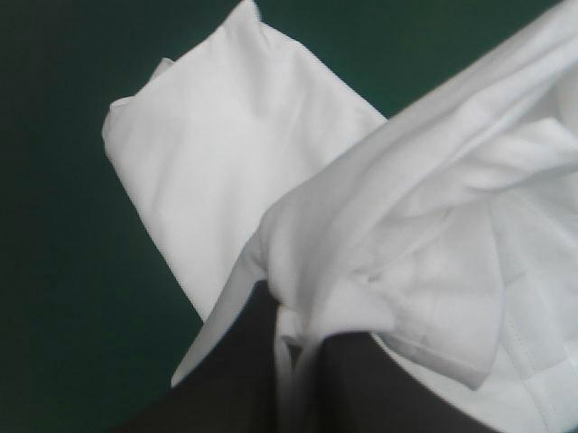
### What depth does the camera see the spot at (166, 278) at? Answer in m. No need to be exact.
0.32 m

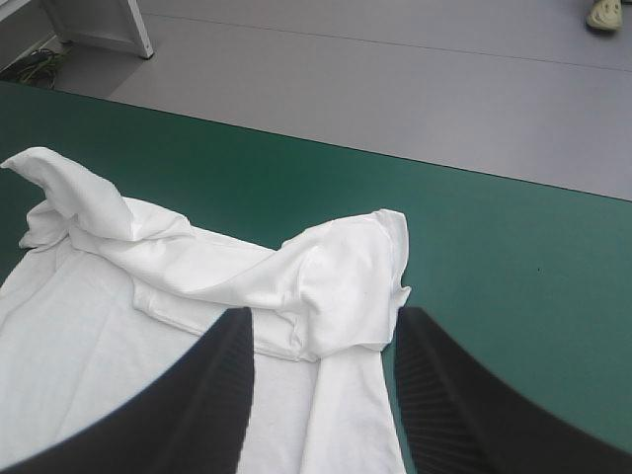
### What depth does the camera see the spot at (190, 406) at? Answer in m. No need to be exact.
0.08 m

